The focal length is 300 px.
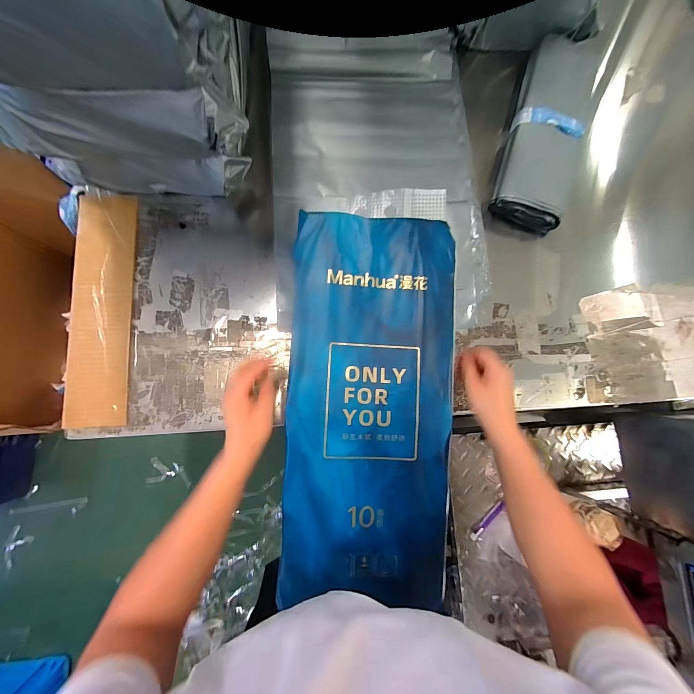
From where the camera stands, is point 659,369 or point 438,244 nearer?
point 438,244

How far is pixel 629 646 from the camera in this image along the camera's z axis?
249mm

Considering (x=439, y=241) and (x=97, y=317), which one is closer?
(x=439, y=241)

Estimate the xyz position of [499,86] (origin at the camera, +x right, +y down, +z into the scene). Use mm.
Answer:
(335, -571, 662)

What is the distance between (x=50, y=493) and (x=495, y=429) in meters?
1.499

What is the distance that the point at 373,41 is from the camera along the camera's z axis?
58.9 centimetres

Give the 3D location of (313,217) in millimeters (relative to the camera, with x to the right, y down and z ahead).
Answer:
(-46, -178, 416)

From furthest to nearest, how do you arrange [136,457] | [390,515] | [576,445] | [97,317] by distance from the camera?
[136,457] → [576,445] → [97,317] → [390,515]

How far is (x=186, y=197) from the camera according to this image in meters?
0.537

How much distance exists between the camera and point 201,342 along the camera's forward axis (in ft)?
1.634

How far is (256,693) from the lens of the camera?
0.212 m

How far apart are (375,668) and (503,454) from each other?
0.860 feet

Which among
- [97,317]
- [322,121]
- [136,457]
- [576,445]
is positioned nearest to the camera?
[97,317]

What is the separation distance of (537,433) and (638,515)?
25.1 centimetres

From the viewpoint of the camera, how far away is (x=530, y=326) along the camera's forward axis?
547 millimetres

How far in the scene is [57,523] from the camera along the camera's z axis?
108.0 cm

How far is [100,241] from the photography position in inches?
19.62

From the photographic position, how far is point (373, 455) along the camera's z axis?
1.303 ft

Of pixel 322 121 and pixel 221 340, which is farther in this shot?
pixel 322 121

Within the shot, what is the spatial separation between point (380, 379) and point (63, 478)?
4.495ft

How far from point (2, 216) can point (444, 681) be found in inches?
36.48

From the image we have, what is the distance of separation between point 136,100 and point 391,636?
60.8 cm

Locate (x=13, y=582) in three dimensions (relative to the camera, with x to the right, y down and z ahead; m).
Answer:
(-1.105, 0.780, 1.002)
